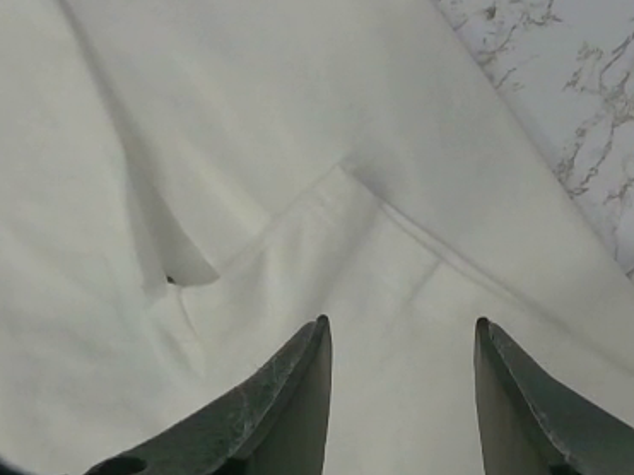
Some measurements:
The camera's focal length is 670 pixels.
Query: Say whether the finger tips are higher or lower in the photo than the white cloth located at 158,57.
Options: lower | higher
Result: lower
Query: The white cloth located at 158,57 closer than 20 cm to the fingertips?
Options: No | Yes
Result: Yes
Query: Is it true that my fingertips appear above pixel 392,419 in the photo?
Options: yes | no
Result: yes
